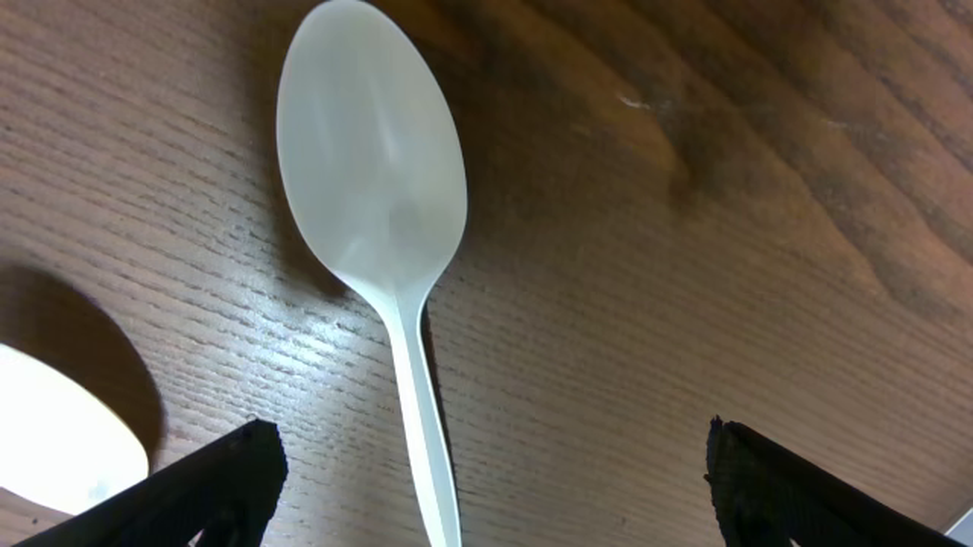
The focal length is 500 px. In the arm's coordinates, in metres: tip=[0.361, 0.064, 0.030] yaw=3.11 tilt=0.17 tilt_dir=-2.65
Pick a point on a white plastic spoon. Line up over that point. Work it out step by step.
White plastic spoon: pixel (370, 154)
Where the gripper would land: (464, 343)
Offset right in the image ≈ -0.021 m
Offset up in the image ≈ 0.052 m
Image right, in the arm's axes = (cos(yaw), sin(yaw)) = (cos(3.11), sin(3.11)) = (-1.000, 0.032)
Image up, in the arm's axes = (-sin(yaw), cos(yaw)) = (-0.032, -1.000)
Move = offset right * image right + offset up * image up = -0.021 * (-1.000, 0.032) + 0.052 * (-0.032, -1.000) = (0.019, -0.053) m
New position = tip + move = (0.361, 0.064) + (0.019, -0.053) = (0.380, 0.011) m
Distance to move = sqrt(0.019^2 + (-0.053)^2) = 0.056 m
Lined up before the move (within 0.02 m)? 0.056 >= 0.02, so no
